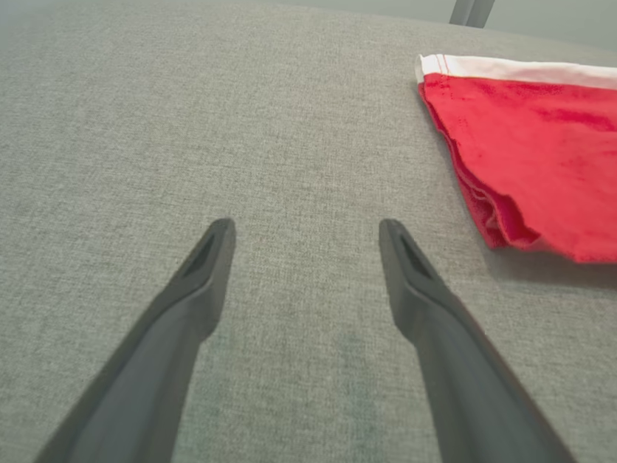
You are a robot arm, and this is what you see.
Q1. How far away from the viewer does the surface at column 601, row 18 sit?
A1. 60.2 cm

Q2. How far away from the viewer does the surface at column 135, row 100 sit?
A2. 21.4 cm

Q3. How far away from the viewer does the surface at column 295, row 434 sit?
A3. 12.2 cm

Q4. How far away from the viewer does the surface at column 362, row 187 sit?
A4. 18.1 cm

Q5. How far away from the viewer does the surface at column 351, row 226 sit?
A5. 16.7 cm

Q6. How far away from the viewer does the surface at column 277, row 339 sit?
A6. 13.7 cm

